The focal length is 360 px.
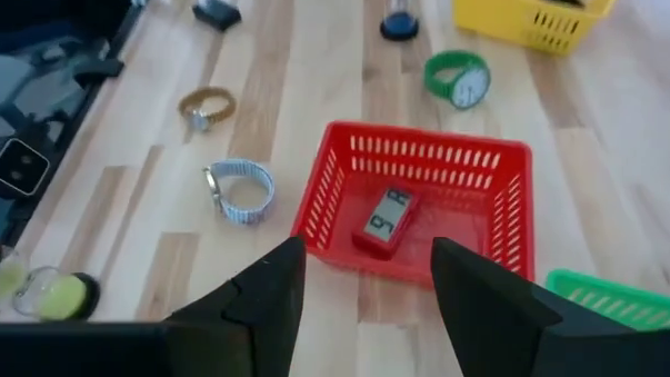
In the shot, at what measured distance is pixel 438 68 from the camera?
38.3 cm

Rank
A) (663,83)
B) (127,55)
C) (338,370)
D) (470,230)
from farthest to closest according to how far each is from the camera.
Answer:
(127,55) > (663,83) > (470,230) > (338,370)

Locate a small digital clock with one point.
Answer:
(386, 219)

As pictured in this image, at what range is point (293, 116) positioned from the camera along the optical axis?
0.377m

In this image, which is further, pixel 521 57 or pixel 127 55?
pixel 127 55

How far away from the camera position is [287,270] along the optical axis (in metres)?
0.082

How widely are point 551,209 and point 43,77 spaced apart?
0.591m

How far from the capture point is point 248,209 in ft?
0.964

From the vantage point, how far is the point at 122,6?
0.576 m

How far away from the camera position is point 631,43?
1.237 ft

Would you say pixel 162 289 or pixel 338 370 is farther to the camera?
pixel 162 289

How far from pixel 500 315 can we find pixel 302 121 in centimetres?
32.3

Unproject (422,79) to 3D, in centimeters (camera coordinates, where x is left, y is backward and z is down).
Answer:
(-9.3, -38.4, -11.6)

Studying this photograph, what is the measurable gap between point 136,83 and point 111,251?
0.722ft

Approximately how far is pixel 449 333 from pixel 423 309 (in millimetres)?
180

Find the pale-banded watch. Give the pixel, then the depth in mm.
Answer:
(240, 189), 335 mm

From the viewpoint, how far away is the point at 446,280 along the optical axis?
9.4cm

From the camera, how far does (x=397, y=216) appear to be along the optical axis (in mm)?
288

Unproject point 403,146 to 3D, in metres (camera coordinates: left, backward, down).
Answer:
(-0.055, -0.289, -0.034)

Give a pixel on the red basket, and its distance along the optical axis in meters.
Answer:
(335, 194), 0.303 meters
